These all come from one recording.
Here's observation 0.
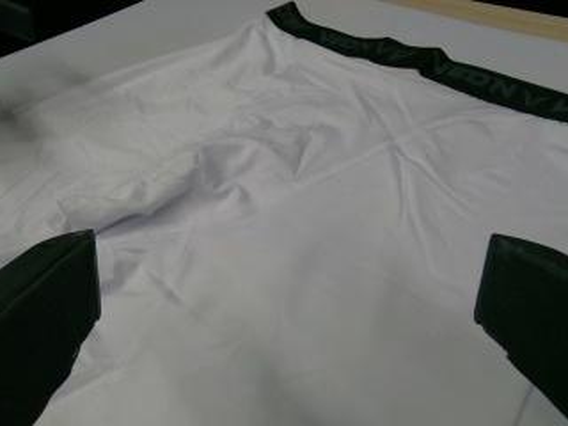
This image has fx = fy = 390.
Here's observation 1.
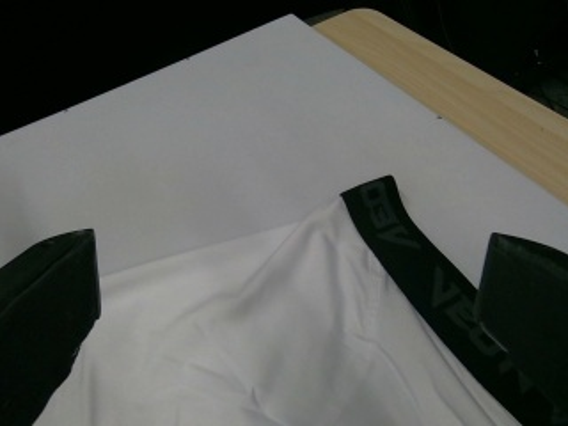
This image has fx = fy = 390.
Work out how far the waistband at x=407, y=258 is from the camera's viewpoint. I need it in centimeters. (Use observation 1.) 23.6
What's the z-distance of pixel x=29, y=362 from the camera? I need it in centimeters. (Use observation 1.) 5.7
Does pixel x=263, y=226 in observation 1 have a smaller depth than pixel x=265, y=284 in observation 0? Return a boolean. False
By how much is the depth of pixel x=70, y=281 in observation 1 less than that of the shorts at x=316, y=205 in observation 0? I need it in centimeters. 17.2
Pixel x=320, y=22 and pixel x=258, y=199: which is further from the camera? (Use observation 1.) pixel x=320, y=22
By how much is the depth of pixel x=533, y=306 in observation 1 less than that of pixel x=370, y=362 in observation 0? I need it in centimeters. 9.6
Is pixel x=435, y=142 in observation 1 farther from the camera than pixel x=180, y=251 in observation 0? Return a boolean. True
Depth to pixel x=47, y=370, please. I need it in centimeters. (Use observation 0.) 6.1
